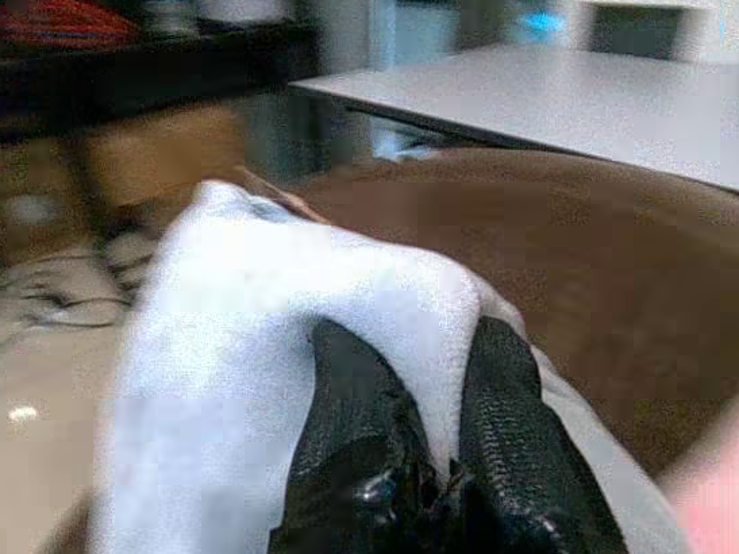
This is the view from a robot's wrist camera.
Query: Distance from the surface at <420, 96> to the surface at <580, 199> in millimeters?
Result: 422 mm
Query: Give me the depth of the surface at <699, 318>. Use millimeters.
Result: 441 mm
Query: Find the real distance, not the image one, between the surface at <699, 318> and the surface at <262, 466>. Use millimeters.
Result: 445 mm
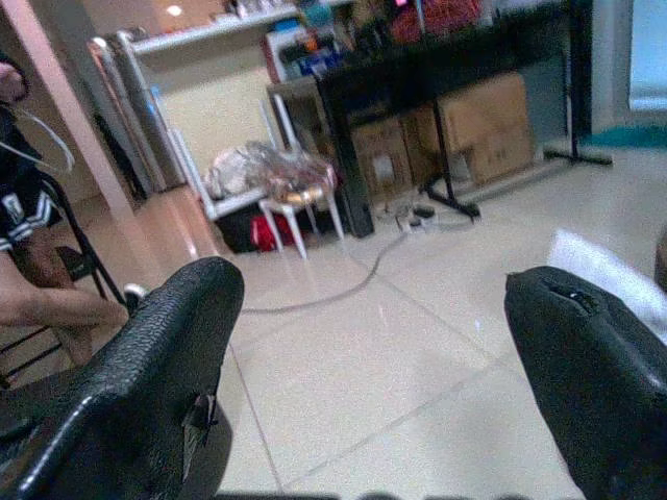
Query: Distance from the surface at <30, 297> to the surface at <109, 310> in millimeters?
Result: 230 mm
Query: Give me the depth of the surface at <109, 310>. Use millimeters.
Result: 1227 mm
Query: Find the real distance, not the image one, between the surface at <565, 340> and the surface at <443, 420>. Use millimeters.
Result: 905 mm
